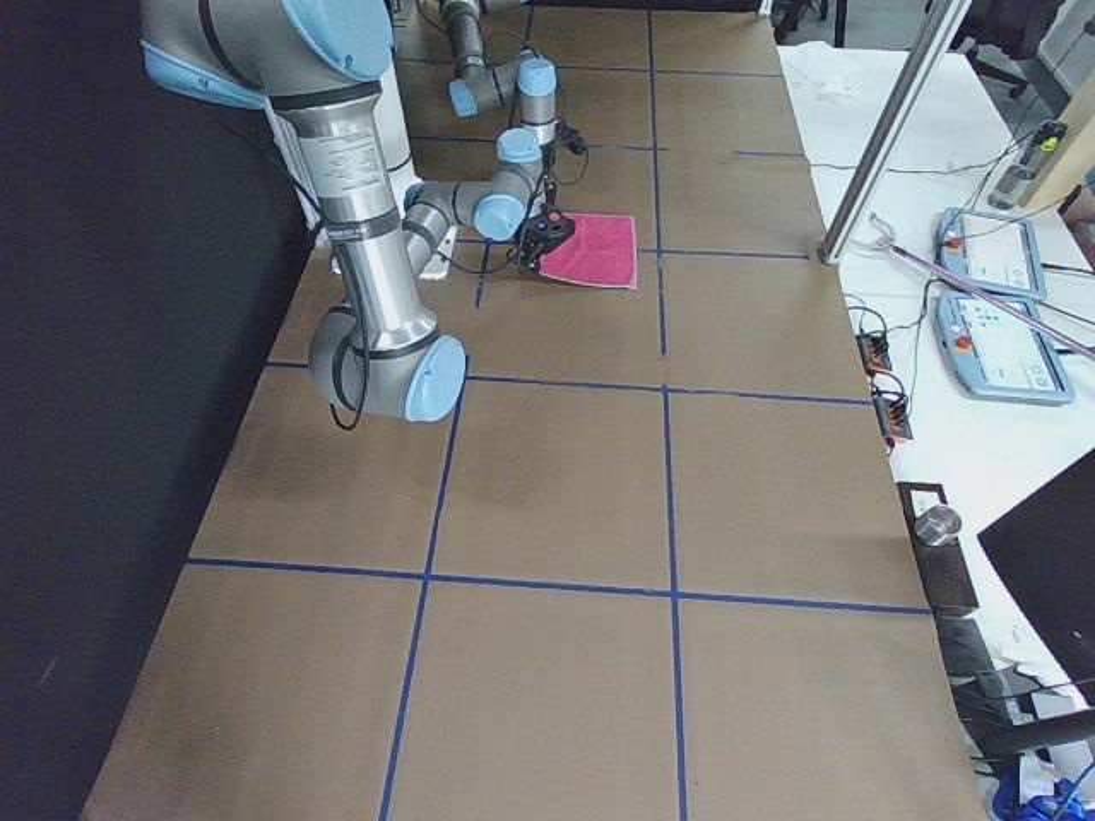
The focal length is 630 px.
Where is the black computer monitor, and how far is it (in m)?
(1046, 544), 0.879 m
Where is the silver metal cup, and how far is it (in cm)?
(940, 524), 108.7 cm
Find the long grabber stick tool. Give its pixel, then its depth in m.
(890, 240), 1.618 m
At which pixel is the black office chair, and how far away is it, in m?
(1003, 35), 3.010 m
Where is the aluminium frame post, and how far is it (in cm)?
(943, 28), 101.4 cm
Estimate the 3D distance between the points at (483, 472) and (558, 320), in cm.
39.1
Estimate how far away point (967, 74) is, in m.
2.114
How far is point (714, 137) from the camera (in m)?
1.723
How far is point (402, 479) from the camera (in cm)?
112.1
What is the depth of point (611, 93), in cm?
185.4
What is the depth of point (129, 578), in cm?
104.3
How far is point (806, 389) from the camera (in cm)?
123.5
